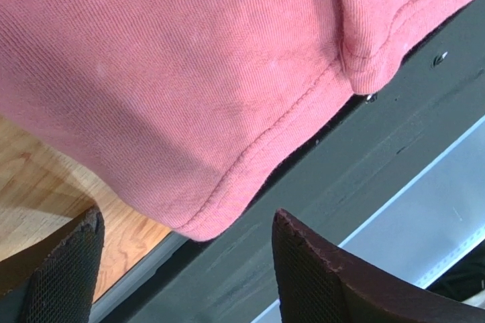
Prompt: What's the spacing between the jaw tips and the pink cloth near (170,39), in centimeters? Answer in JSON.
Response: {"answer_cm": 6.1}

